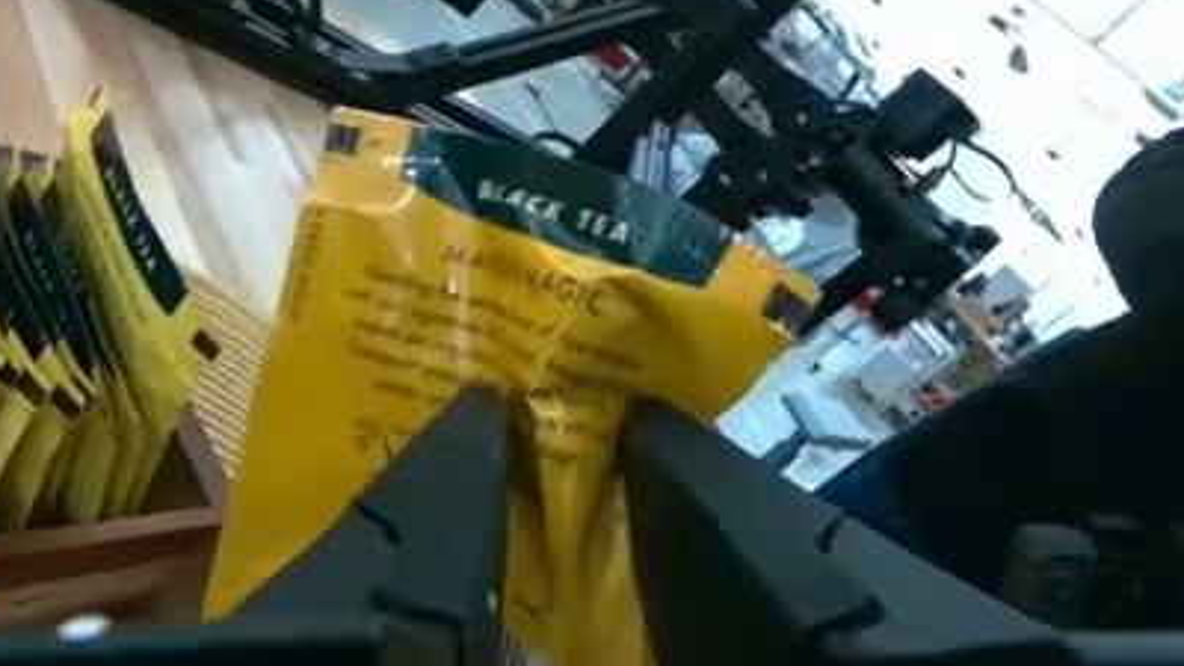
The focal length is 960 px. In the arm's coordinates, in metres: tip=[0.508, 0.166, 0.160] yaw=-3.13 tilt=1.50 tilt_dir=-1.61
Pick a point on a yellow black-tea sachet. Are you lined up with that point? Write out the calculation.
Yellow black-tea sachet: at (513, 365)
Spot straight below the gripper: (579, 433)
Offset right in the picture ≈ -0.013 m
Offset up in the picture ≈ -0.002 m
Picture right, in the arm's axes = (cos(yaw), sin(yaw)) = (cos(-3.13), sin(-3.13)) = (-1.000, -0.012)
Picture up, in the arm's axes = (-sin(yaw), cos(yaw)) = (0.012, -1.000)
Move = offset right * picture right + offset up * picture up = -0.013 * (-1.000, -0.012) + (-0.002) * (0.012, -1.000) = (0.013, 0.002) m
Target = tip + move = (0.508, 0.166) + (0.013, 0.002) = (0.521, 0.168) m
Length of the move = sqrt(0.013^2 + 0.002^2) = 0.013 m
Lined up (within 0.02 m)? 0.013 < 0.02, so yes
